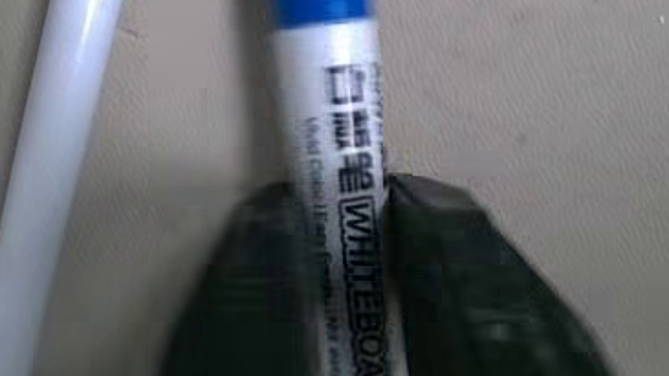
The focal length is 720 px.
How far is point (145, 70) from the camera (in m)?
0.105
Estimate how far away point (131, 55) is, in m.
0.105
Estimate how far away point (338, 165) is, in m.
0.093
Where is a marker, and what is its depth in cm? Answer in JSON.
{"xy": [325, 39], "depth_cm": 9.1}
